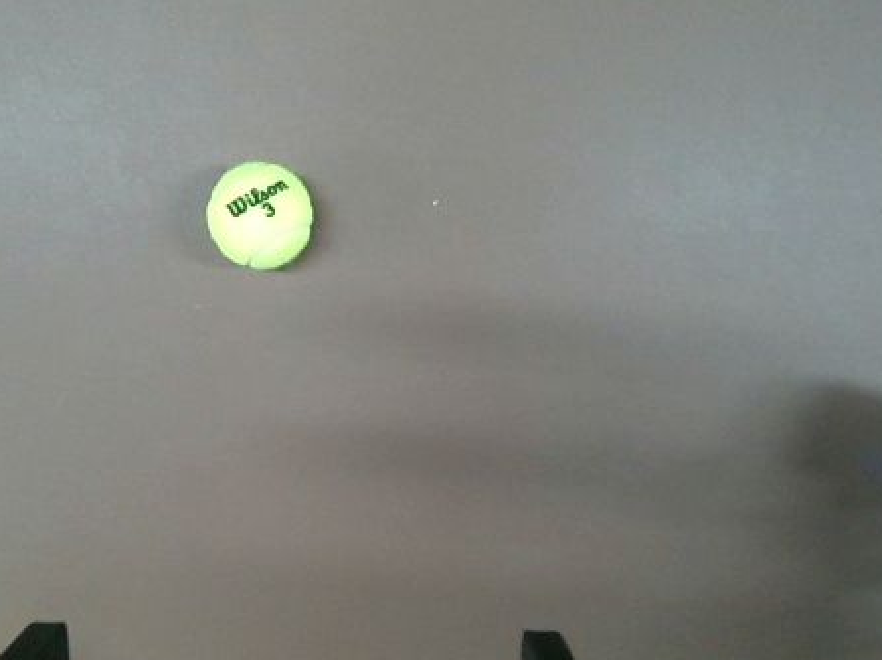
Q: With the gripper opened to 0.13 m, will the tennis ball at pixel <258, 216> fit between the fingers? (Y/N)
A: Y
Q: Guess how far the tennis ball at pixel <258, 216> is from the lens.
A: about 47.5 cm
